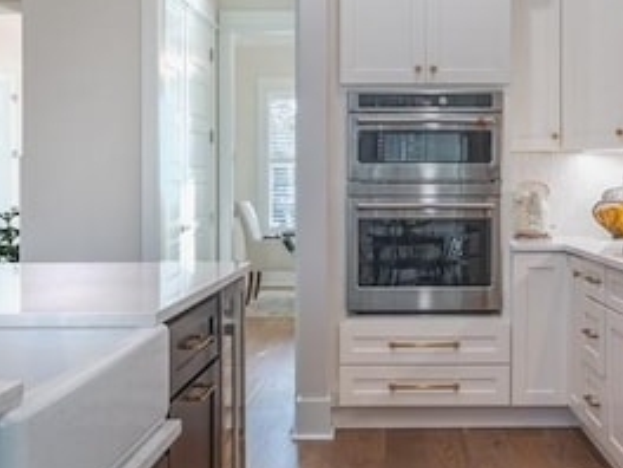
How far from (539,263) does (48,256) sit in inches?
105

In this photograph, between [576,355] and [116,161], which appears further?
[116,161]

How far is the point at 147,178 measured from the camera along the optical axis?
416 cm

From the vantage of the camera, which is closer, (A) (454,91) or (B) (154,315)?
(B) (154,315)

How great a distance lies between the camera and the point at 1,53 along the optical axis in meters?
8.10

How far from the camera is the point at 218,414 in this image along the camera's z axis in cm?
238

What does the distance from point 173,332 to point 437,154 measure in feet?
6.70

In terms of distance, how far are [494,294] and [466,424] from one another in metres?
0.65

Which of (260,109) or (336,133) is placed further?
(260,109)

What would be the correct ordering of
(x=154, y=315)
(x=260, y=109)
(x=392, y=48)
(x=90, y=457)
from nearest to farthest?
(x=90, y=457) < (x=154, y=315) < (x=392, y=48) < (x=260, y=109)

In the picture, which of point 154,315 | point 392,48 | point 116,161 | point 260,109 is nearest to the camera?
point 154,315

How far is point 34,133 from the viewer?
4.19 metres

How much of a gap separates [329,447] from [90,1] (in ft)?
8.76

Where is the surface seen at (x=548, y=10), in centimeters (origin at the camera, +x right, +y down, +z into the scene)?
(122, -115, 366)

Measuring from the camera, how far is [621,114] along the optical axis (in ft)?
11.5

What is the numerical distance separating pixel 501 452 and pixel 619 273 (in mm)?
1037

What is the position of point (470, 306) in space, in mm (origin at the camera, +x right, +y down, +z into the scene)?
(776, 331, 3639)

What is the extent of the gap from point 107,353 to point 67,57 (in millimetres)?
3037

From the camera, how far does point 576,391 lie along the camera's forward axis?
3.56 metres

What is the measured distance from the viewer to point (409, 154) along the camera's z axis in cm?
360

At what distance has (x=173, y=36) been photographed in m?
4.46

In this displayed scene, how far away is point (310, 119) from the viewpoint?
3467 mm

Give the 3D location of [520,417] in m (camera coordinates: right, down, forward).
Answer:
(1.03, 0.87, 3.75)
